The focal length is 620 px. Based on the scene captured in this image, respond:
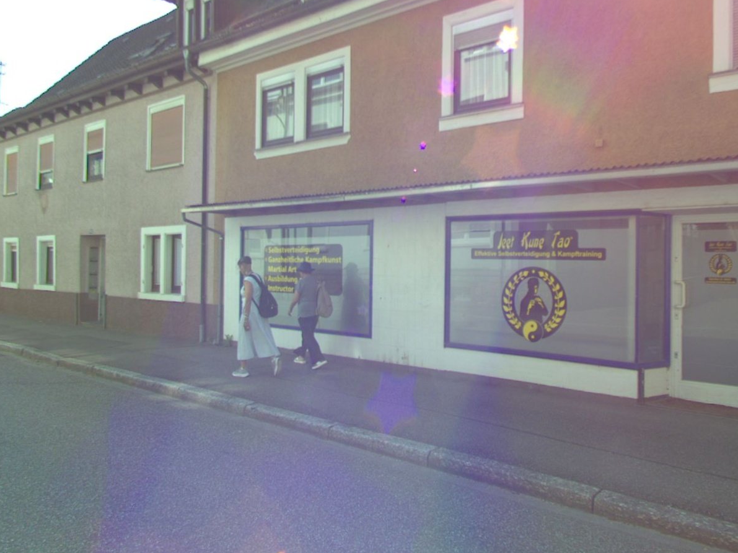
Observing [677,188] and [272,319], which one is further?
[272,319]

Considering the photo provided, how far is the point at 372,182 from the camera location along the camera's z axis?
9.15 metres

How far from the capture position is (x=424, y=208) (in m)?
8.50

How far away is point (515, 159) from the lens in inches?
299

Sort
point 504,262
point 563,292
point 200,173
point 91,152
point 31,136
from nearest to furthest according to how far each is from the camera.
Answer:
point 563,292 < point 504,262 < point 200,173 < point 91,152 < point 31,136

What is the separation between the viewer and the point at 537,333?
7481 mm

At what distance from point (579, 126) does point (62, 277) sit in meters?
13.9

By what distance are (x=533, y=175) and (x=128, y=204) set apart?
9.85 meters

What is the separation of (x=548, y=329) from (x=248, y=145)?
6.43 meters

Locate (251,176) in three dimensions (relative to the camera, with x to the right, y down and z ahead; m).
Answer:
(-2.10, -1.74, 11.02)

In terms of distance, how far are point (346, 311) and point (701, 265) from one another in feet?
16.2

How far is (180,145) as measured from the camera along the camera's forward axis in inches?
497

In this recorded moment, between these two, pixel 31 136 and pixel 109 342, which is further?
pixel 31 136

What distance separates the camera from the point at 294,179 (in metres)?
10.3

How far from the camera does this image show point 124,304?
13.9 m

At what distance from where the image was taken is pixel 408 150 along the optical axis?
8.72 metres

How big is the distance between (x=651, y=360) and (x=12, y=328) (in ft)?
49.4

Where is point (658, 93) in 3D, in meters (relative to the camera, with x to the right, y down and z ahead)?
(3.12, -1.92, 6.54)

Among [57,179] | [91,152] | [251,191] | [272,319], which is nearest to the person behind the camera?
[272,319]

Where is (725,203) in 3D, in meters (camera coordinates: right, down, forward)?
(3.57, -0.71, 6.12)

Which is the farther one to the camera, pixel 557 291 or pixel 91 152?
pixel 91 152

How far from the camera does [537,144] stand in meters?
7.40

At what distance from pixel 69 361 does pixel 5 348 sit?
3.03 m
